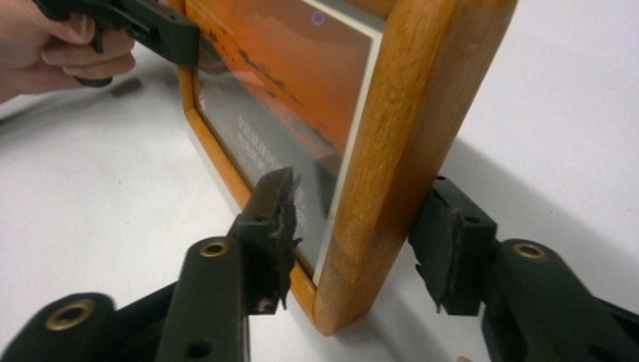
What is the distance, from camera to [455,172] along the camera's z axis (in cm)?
15.8

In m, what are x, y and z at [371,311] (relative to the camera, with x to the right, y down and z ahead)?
(0.021, 0.052, 0.130)

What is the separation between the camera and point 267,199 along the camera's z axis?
0.08 metres

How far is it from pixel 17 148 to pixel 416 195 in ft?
1.04

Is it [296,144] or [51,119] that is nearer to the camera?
[296,144]

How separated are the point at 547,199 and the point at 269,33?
13.3 cm

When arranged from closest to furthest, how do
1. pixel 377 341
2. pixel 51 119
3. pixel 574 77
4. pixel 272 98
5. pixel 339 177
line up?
pixel 339 177 < pixel 272 98 < pixel 377 341 < pixel 574 77 < pixel 51 119

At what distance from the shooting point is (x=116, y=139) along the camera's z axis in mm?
235

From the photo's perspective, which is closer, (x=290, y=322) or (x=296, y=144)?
(x=296, y=144)

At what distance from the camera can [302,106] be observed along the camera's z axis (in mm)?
83

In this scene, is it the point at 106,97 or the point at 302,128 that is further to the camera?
the point at 106,97

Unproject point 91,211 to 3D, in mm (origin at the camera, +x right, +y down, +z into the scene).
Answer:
(-138, 19, 198)

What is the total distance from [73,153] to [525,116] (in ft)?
0.97

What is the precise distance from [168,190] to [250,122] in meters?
0.10

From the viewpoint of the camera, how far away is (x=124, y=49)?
0.740 ft

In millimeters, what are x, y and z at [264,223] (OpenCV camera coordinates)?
(-11, 9, 68)

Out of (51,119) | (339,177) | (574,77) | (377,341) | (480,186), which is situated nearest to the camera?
(339,177)

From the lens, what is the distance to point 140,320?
58mm

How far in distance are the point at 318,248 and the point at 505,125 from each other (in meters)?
0.13

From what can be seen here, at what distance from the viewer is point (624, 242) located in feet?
0.41

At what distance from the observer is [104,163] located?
0.727 feet

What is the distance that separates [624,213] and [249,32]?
162 millimetres

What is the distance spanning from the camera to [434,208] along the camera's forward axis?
7.6 cm
